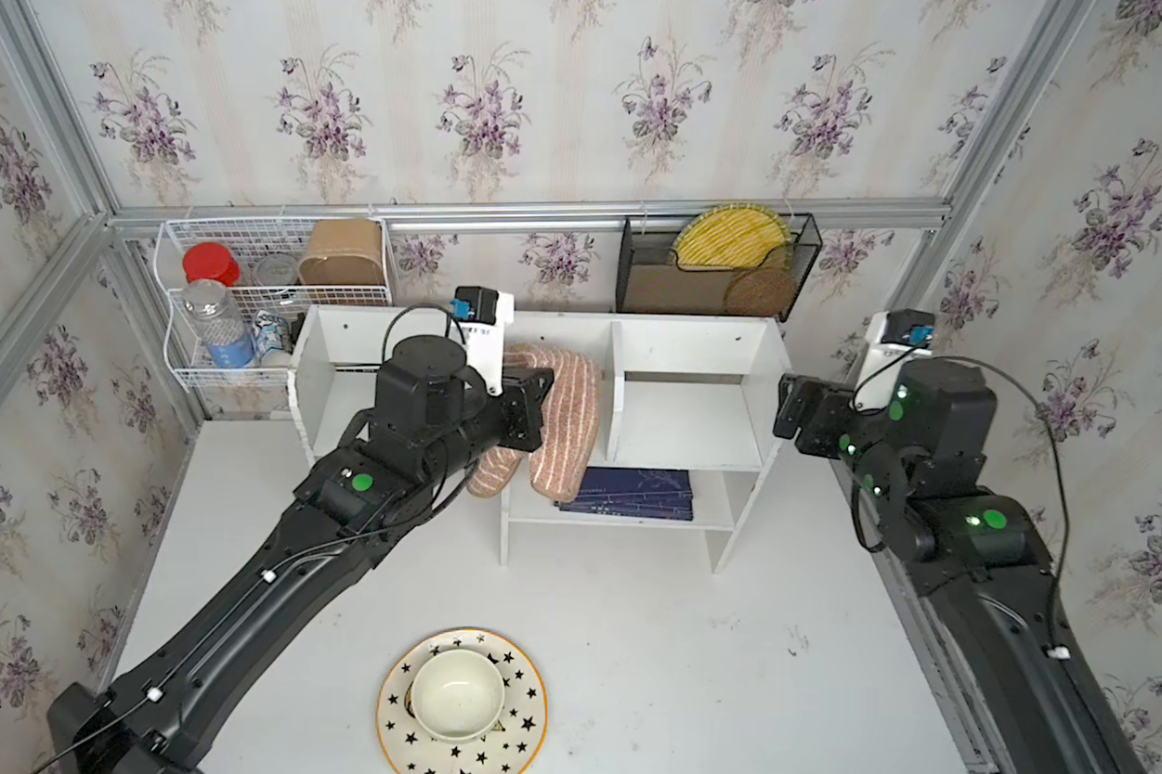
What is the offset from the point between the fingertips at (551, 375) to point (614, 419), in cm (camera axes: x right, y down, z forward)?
8.0, 3.7, 9.6
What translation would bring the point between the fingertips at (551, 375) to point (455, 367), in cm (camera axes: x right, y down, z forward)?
-8.4, 2.2, -18.3
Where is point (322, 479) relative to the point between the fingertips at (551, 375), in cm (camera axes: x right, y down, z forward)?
-18.4, 10.4, -17.6
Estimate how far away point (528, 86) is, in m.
0.866
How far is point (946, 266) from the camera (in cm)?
101.6
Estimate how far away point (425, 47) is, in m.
0.831
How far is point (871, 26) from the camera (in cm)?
81.9
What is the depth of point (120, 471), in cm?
97.7
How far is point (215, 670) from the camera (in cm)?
42.9
